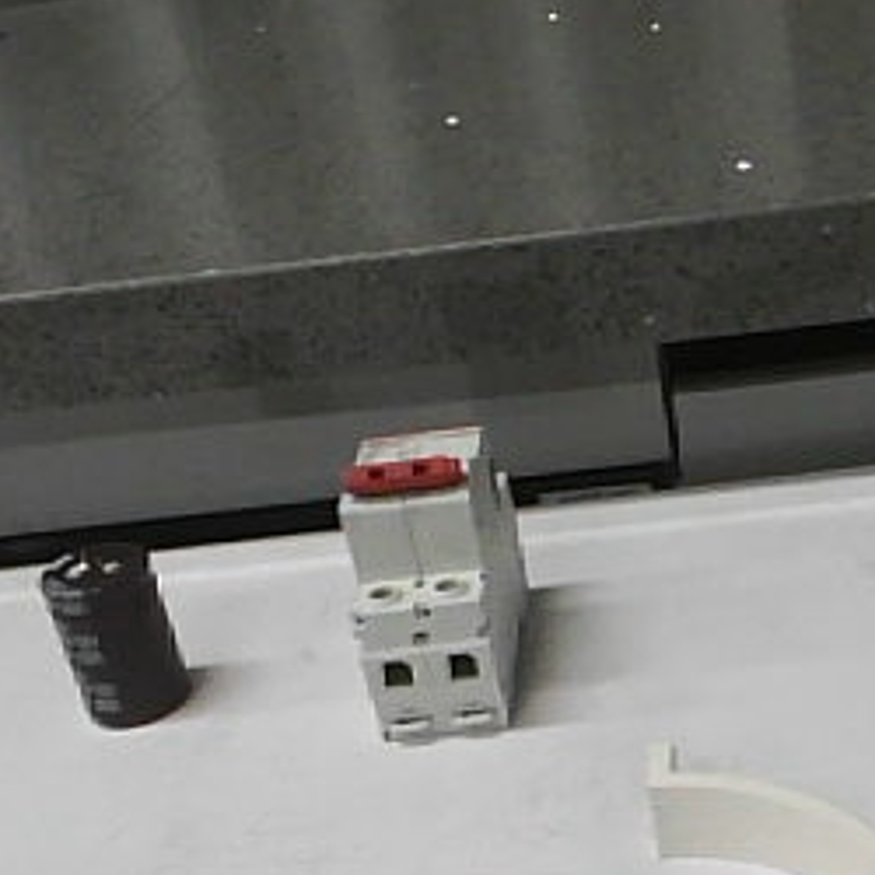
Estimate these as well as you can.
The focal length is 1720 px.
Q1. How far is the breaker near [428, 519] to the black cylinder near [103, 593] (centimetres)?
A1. 9.8 centimetres

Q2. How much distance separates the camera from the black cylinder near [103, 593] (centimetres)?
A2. 47.7 centimetres

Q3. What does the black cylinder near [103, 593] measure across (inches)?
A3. 1.1 inches

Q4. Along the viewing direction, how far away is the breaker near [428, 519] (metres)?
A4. 0.453 metres

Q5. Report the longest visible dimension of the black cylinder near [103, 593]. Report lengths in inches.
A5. 2.1 inches

